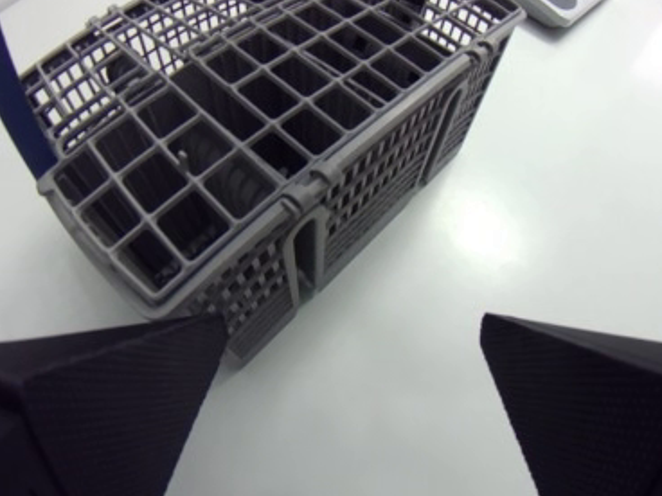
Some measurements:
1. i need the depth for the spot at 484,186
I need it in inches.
10.3 inches from the camera.
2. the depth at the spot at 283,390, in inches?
Approximately 8.0 inches.
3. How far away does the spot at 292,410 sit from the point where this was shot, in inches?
About 7.8 inches from the camera.
